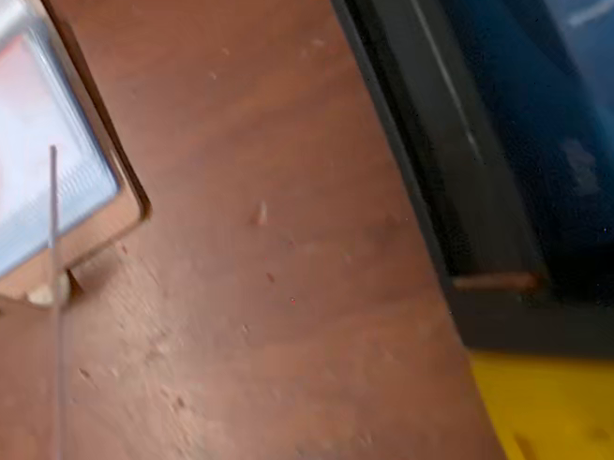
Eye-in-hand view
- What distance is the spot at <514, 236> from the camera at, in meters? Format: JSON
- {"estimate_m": 0.153}
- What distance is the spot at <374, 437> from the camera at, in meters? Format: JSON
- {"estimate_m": 0.214}
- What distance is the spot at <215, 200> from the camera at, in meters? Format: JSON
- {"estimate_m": 0.219}
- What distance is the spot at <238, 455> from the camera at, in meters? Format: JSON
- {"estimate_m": 0.227}
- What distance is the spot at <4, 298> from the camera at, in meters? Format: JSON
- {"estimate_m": 0.243}
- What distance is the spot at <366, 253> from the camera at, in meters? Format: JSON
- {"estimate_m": 0.208}
